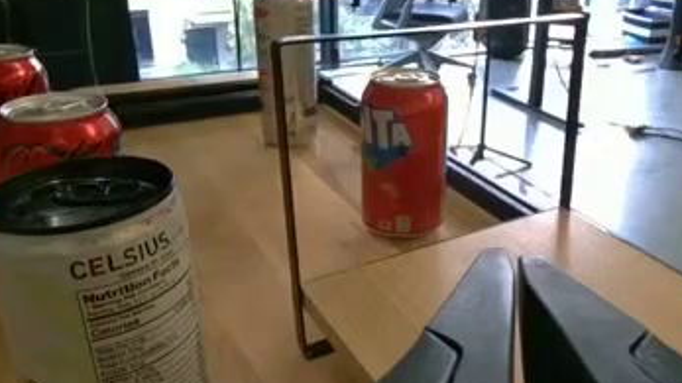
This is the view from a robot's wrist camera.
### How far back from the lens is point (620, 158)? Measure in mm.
2939 mm.

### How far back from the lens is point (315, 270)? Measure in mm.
468 mm.

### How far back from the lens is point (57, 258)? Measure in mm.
192 mm.

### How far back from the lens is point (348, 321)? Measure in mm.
338 mm.

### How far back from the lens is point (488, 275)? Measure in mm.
89 mm.

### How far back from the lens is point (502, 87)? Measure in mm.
3877 mm.

